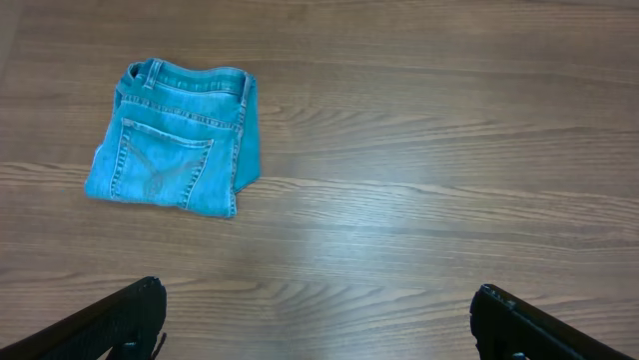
How far back from the lens is point 86,276? Use mm.
about 475 mm
How far from the camera would you say point 371,82 is? Use mm.
about 568 mm
What's the spatial distance between point 86,276 and point 371,82? Use mm.
about 545 mm
Is point 372,128 more distant from the camera than 260 mm?
yes
